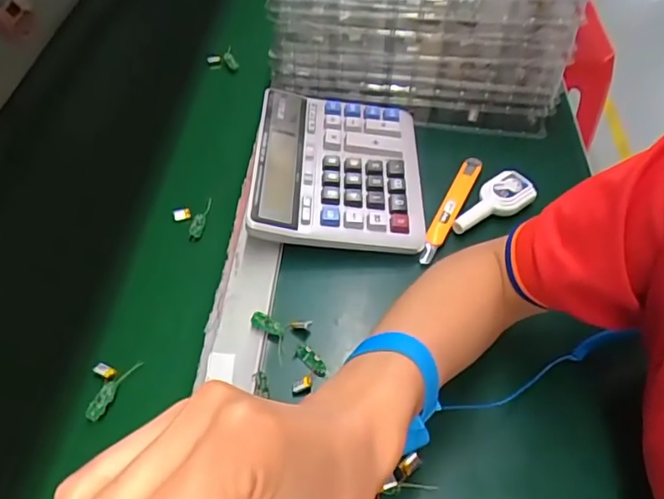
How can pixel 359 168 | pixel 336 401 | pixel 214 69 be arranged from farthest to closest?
pixel 214 69 → pixel 359 168 → pixel 336 401

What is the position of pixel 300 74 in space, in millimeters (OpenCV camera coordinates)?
(-32, -181, 569)

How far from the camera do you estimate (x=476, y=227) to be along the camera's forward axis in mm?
503

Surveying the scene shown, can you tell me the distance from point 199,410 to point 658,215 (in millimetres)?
247

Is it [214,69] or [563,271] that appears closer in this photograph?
[563,271]

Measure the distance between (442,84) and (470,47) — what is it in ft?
0.142

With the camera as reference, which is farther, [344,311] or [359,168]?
[359,168]

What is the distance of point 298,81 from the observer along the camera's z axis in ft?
1.883

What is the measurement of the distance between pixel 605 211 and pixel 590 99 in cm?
102.7

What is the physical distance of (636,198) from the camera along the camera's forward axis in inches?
11.61

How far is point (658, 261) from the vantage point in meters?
0.294

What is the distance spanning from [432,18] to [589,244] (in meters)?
0.298

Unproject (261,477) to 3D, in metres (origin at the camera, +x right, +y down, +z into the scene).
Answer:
(-0.022, 0.070, 0.168)

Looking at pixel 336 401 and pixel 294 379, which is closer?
pixel 336 401

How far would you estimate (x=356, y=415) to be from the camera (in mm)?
227

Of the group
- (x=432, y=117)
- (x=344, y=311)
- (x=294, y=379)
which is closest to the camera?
(x=294, y=379)

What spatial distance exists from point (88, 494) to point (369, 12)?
0.471m

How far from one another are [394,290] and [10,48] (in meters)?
0.621

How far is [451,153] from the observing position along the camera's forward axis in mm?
614

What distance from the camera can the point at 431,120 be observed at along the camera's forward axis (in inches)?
23.14

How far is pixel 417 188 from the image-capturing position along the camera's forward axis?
504mm

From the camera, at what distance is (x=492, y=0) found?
495 mm

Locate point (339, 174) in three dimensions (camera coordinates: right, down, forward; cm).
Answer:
(0.7, -6.9, 50.5)
